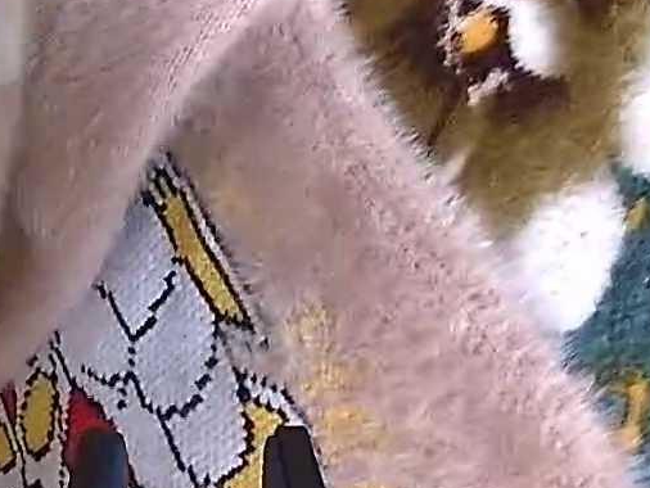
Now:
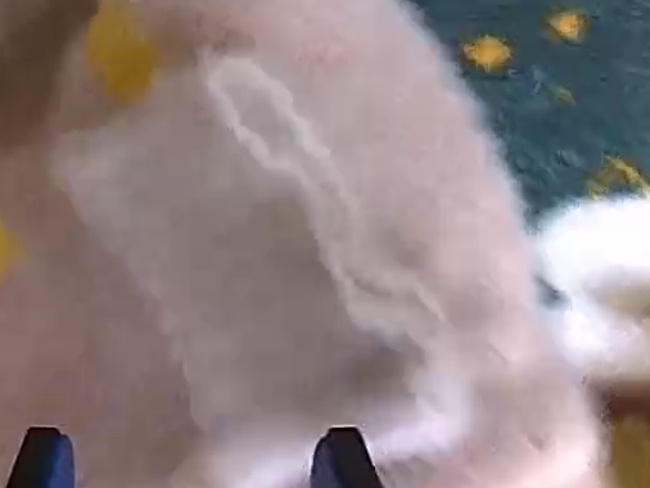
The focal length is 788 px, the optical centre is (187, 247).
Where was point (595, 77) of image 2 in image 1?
out of view
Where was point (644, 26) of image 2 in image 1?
out of view
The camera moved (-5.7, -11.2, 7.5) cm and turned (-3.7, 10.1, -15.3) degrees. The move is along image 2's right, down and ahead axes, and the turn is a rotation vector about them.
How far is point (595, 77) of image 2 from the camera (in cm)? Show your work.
In image 1: out of view, so can't triangulate
Estimated depth ≈ 14.8 cm
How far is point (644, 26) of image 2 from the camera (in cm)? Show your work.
In image 1: out of view, so can't triangulate
Estimated depth ≈ 14.3 cm
